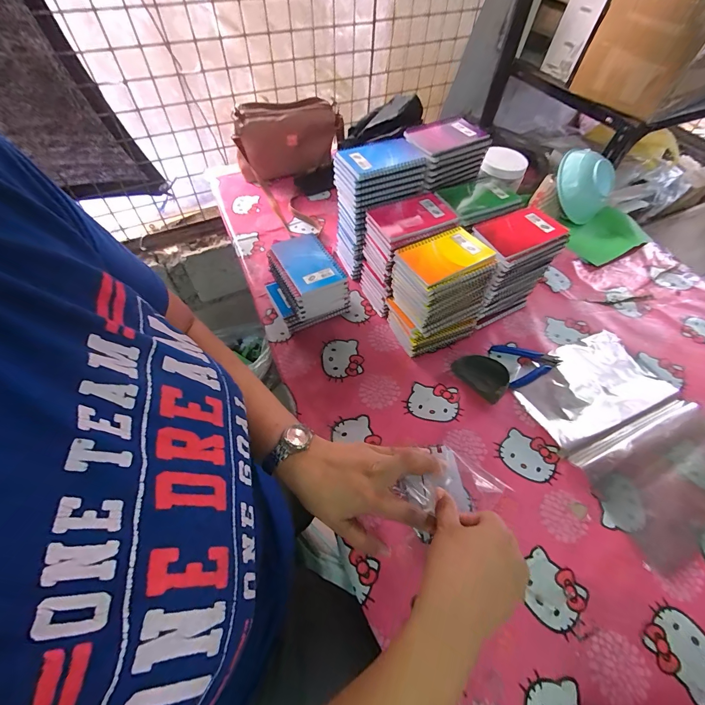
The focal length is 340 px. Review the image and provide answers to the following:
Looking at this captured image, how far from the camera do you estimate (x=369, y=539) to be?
32.0cm

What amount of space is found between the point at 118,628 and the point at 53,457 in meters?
0.09

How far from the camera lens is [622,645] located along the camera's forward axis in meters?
0.39

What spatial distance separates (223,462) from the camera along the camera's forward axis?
9.72 inches

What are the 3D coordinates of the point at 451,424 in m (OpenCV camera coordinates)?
(0.158, 0.115, 0.534)

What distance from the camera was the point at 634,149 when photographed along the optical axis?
1.11m

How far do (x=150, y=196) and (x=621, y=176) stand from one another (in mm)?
1393

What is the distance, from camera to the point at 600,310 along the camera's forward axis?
675 mm

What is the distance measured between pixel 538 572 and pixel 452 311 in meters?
0.37

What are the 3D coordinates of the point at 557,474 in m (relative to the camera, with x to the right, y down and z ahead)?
(0.302, 0.180, 0.494)

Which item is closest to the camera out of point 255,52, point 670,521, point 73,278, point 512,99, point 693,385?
point 73,278

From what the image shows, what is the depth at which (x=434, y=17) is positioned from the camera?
886 millimetres

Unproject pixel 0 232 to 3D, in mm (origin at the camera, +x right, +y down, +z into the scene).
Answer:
(-193, -66, 184)

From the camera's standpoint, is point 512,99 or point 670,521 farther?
point 512,99

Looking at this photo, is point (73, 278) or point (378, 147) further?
point (378, 147)

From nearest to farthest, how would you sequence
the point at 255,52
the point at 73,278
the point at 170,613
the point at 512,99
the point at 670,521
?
the point at 170,613, the point at 73,278, the point at 670,521, the point at 255,52, the point at 512,99

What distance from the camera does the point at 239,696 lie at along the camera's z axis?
0.35m

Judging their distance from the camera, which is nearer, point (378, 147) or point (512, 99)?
point (378, 147)

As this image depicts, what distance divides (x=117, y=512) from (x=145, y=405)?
64mm

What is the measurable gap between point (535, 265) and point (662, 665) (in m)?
0.53

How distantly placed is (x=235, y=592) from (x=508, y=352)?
22.06 inches

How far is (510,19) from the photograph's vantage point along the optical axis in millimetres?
966

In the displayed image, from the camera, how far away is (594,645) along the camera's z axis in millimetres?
388
